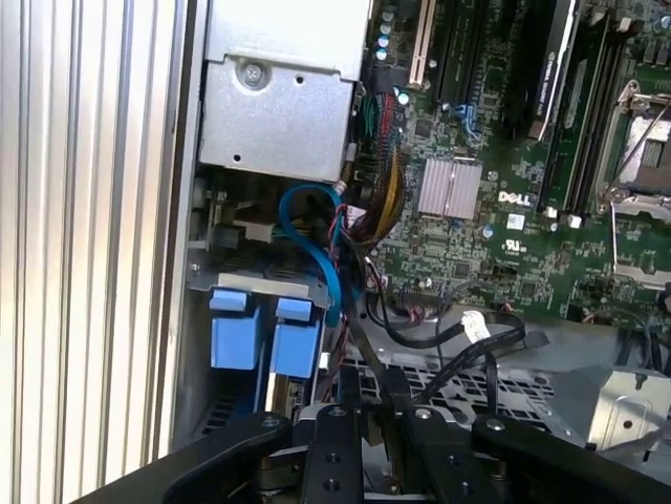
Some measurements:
point (433, 210) depth value (mm): 319
farther object (point (445, 61) | point (546, 99)): point (445, 61)
point (539, 300) observed depth (mm): 343
